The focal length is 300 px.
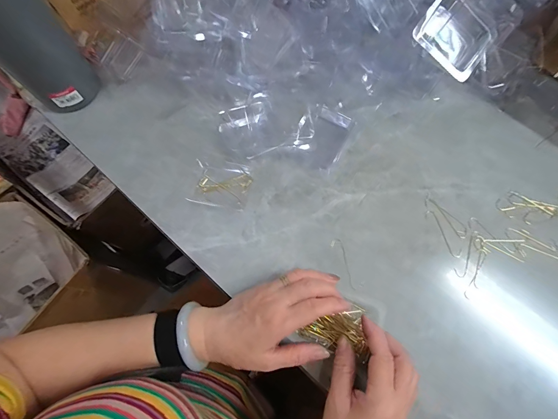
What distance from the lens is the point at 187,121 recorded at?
1.395 feet

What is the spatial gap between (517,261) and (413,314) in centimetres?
15.1

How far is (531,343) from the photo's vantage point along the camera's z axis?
1.139ft

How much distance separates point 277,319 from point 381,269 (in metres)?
0.15

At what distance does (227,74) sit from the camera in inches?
16.67

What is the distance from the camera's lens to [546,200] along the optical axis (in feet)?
1.30

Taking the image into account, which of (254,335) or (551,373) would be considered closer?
(254,335)

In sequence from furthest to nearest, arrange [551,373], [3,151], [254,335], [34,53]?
[3,151] → [34,53] → [551,373] → [254,335]

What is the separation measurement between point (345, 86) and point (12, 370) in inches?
19.24

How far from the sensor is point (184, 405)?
26.4cm

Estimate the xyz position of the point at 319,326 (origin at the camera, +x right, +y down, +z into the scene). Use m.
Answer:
(0.044, 0.126, 0.331)

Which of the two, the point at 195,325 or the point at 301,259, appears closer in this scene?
the point at 195,325

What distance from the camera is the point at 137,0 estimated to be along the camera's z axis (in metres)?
0.45

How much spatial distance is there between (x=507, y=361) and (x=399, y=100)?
347mm

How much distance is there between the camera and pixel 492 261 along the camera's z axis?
0.37m

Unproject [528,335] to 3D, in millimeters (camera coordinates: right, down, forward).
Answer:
(287, 144, 350)

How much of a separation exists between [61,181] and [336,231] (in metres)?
0.76

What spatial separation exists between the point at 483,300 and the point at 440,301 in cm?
5.1

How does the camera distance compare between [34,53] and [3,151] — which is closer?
[34,53]

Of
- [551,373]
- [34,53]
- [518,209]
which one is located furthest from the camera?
[34,53]

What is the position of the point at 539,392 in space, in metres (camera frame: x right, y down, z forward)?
(0.280, 0.196, 0.328)

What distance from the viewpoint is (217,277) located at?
0.36m

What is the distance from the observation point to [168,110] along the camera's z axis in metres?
0.43
